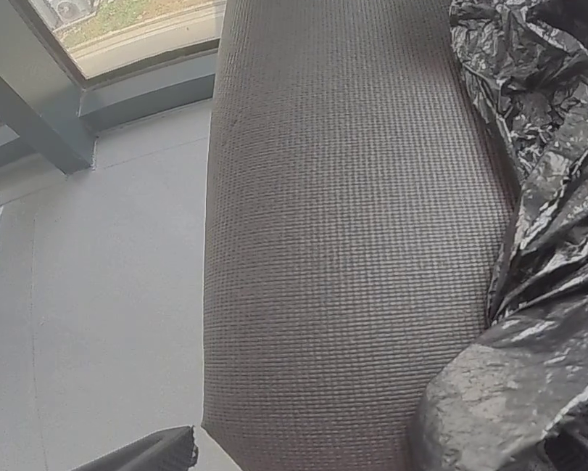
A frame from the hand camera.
The depth of point column 46, row 40 is 56.2 cm.
Measured from the camera, point column 75, row 410 is 53.9 cm away.
As far as I can tell, point column 321, row 75 is 14.8 cm from the camera.
Seen from the camera, point column 329, row 281 lies at a depth of 11.7 cm.
The estimated depth of point column 409, row 108 from the camera is 13.5 cm.
In terms of distance to the camera, between point column 256, row 41 and point column 24, row 377 the larger belongs to point column 24, row 377.
